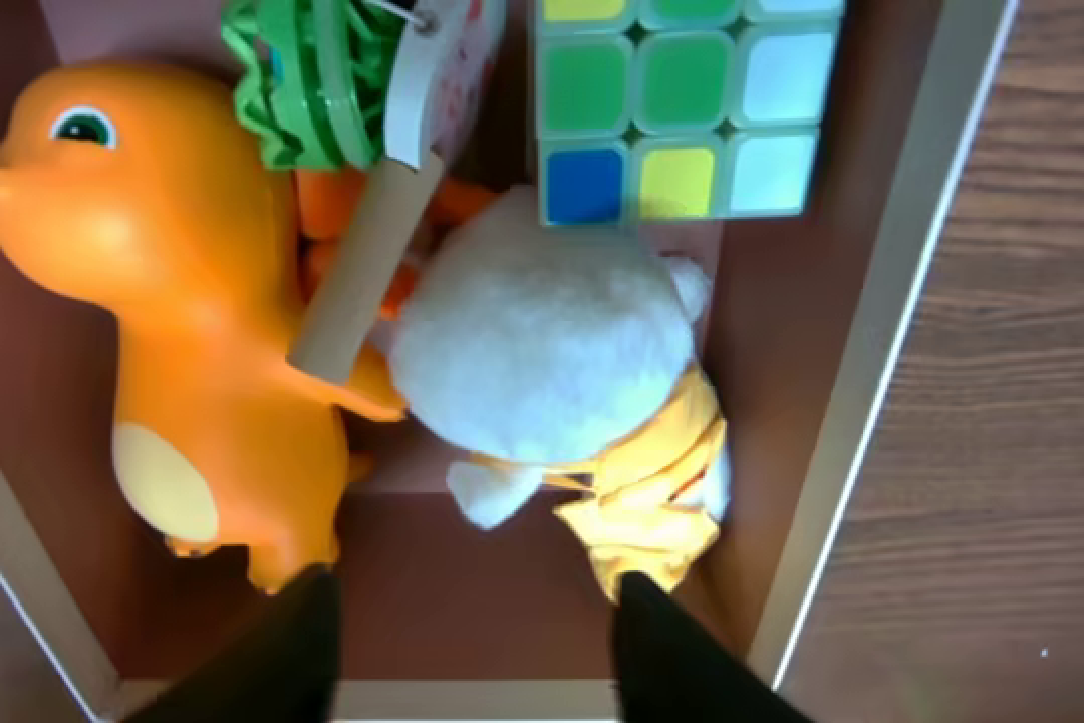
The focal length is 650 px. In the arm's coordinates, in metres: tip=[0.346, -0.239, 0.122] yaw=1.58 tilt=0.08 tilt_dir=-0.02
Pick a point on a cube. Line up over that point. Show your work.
Cube: at (583, 63)
Going straight down, the gripper lands at: (479, 367)
Error right in the image ≈ 0.019 m
Error up in the image ≈ 0.063 m
Image right, in the arm's axes = (cos(yaw), sin(yaw)) = (cos(1.58), sin(1.58)) = (-0.009, 1.000)
Image up, in the arm's axes = (-sin(yaw), cos(yaw)) = (-1.000, -0.009)
Move = error right · image right + error up · image up = 0.019 · (-0.009, 1.000) + 0.063 · (-1.000, -0.009) = (-0.063, 0.018) m
Goal = tip + move = (0.346, -0.239) + (-0.063, 0.018) = (0.283, -0.221) m
Distance to move = √((-0.063)² + 0.018²) = 0.066 m
Lined up to begin with (within 0.02 m)? 0.066 ≥ 0.02, so no
